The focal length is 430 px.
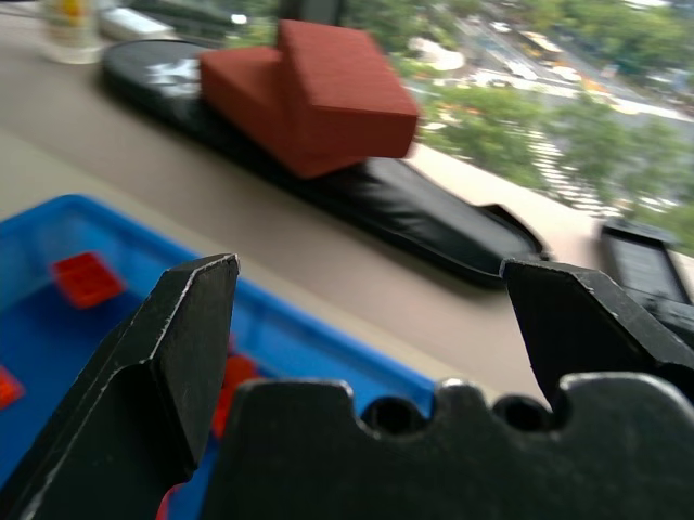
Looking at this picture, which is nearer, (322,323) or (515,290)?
(515,290)

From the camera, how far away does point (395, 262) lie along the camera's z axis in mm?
386

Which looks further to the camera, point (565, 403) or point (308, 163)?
point (308, 163)

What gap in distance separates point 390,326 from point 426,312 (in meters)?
0.041

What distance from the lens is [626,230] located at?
488 millimetres

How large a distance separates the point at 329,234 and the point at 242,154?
125mm

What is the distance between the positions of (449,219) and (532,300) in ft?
1.074

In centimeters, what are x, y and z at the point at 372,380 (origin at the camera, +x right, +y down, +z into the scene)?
(1.7, 6.8, 23.9)

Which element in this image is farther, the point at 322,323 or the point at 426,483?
the point at 322,323

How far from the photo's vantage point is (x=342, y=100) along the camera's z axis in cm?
37.1

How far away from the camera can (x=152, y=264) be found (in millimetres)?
269

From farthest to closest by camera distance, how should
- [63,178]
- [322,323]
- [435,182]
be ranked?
[435,182] > [63,178] > [322,323]

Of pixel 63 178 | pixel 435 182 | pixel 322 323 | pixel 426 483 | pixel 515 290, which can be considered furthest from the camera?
pixel 435 182

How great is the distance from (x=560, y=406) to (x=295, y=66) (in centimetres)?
41.3

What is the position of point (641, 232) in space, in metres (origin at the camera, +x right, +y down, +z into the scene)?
(0.343, -0.031, 0.484)

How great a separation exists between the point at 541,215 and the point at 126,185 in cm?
46.8

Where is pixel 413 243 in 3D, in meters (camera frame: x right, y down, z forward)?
(0.065, -0.015, 0.387)

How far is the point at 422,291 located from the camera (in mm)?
366

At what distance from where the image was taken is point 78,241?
0.271 metres

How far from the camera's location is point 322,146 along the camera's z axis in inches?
15.00

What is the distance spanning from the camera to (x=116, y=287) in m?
0.253

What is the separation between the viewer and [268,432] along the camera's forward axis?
0.049 m

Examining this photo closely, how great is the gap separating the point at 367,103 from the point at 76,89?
1.143ft
